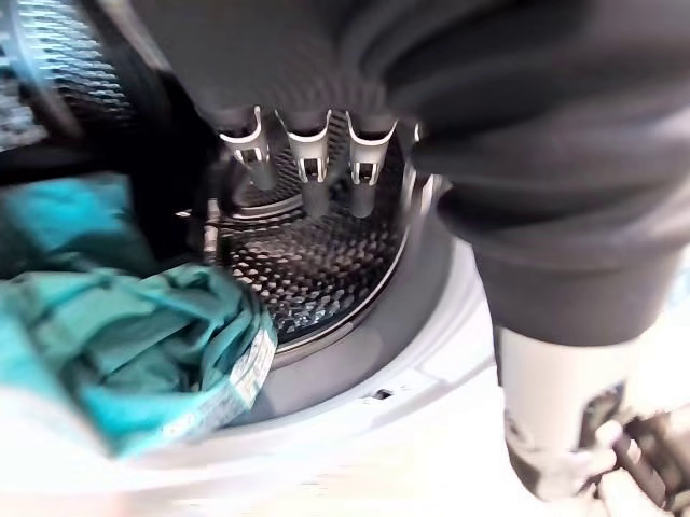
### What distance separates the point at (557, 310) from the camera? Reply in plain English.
The camera's distance to the point at (557, 310) comes out to 3.6 in.

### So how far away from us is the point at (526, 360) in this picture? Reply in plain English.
The point at (526, 360) has a depth from the camera of 5.0 in.

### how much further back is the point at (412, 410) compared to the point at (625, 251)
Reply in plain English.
The point at (412, 410) is farther from the camera than the point at (625, 251) by 8.9 in.

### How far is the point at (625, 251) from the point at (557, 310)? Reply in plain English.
In the real scene, the point at (625, 251) and the point at (557, 310) are separated by 1.3 in, point to point.

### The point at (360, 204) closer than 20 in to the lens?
yes

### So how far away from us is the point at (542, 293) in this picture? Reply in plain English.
The photo places the point at (542, 293) at a depth of 3.4 in.

